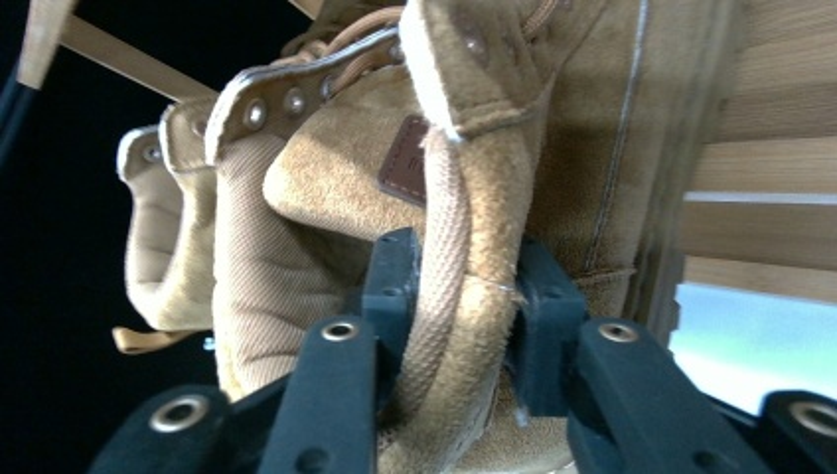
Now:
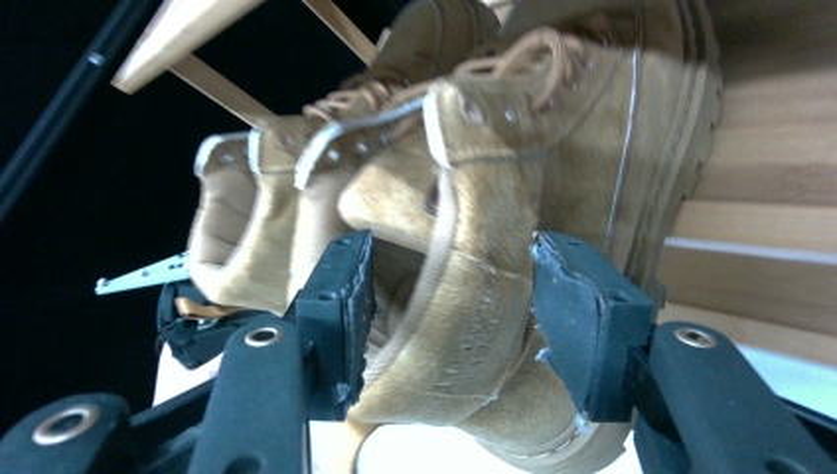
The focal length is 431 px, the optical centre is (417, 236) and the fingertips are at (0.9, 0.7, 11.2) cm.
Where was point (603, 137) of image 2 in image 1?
[602, 70]
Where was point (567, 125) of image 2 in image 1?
[558, 57]
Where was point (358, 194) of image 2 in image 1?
[287, 170]
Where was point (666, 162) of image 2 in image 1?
[689, 102]
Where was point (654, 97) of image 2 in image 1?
[669, 15]
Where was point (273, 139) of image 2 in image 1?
[186, 127]
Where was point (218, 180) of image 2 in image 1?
[147, 182]
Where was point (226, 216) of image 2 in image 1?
[163, 223]
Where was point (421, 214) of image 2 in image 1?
[373, 194]
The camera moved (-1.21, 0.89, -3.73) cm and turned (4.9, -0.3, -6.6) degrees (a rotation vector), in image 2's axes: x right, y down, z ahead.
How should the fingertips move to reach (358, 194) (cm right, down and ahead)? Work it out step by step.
Match in image 1: (287, 170)
Lens distortion: small
With the camera's turn undone = (287, 170) rotated by (-4.9, 0.3, 6.6) degrees = (297, 193)
Shift in x = 297 - 358 = -61 px
Pixels from centre = 297 - 417 = -120 px
Depth = (focal length · move right - pixels from centre · move ahead) / shift = (431 · (-1.21) - (-120) · (-3.73)) / (-61) = (-521.51 - 447.6) / (-61) = -969.11 / (-61) = 15.9 cm
Right of the camera = (x - centre x) · depth / focal length = (358 - 417) · 15.9 / 431 = -2.2 cm
Down from the camera = (y - centre y) · depth / focal length = (194 - 236) · 15.9 / 431 = -1.5 cm
From the fingertips = (right, down, depth) - fingertips = (-2.2, -1.5, 15.9) - (0.9, 0.7, 11.2) = (-3.1, -2.2, 4.7) cm
Between the fingers? no
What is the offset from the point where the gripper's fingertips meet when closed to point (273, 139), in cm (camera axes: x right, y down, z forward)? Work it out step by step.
Match in image 1: (186, 127)
Lens distortion: small
With the camera's turn undone = (186, 127) rotated by (-4.9, 0.3, 6.6) degrees = (205, 141)
Shift in x = 205 - 273 = -68 px
Pixels from centre = 205 - 417 = -212 px
Depth = (focal length · move right - pixels from centre · move ahead) / shift = (431 · (-1.21) - (-212) · (-3.73)) / (-68) = (-521.51 - 790.76) / (-68) = -1312.27 / (-68) = 19.3 cm
Right of the camera = (x - centre x) · depth / focal length = (273 - 417) · 19.3 / 431 = -6.4 cm
Down from the camera = (y - centre y) · depth / focal length = (139 - 236) · 19.3 / 431 = -4.3 cm
From the fingertips = (right, down, depth) - fingertips = (-6.4, -4.3, 19.3) - (0.9, 0.7, 11.2) = (-7.3, -5.0, 8.1) cm
Between the fingers? no
